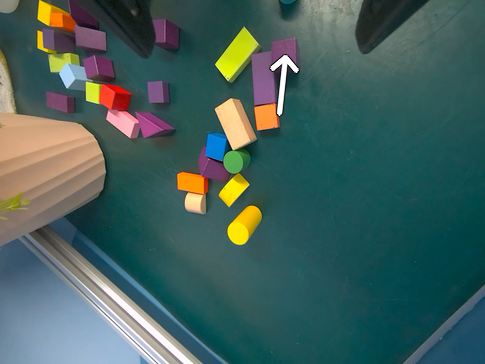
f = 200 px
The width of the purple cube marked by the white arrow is three centimetres.
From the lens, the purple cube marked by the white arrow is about twenty-four centimetres away.
